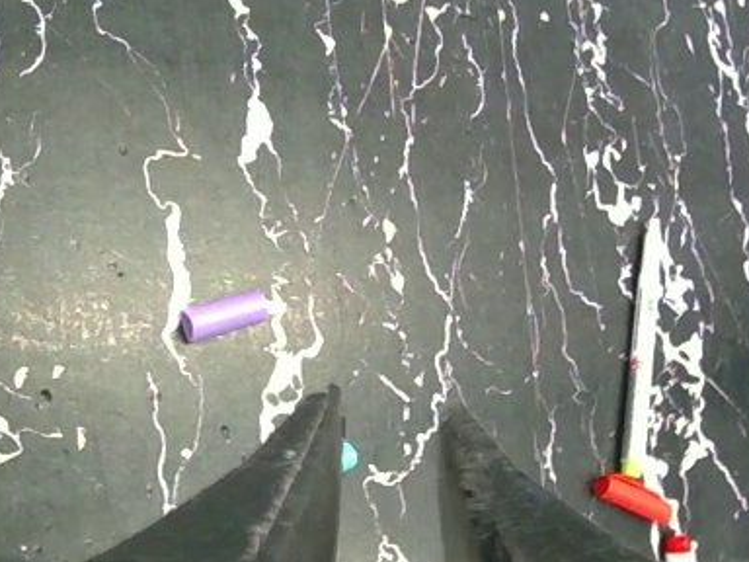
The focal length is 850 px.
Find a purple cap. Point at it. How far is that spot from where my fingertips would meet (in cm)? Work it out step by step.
Where the fingertips would meet: at (385, 411), depth ≈ 14.9 cm
Purple cap: at (213, 317), depth ≈ 30.7 cm
Forward = object depth - fingertip depth = 30.7 - 14.9 = 15.8 cm
Right of the fingertips ≈ -6.4 cm
Down from the fingertips ≈ -1.4 cm
Straight-line distance = √(forward² + right² + down²) = √(15.8² + (-6.4)² + (-1.4)²) = 17.1 cm
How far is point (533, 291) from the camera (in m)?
0.388
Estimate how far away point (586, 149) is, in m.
0.416
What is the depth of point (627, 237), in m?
0.421
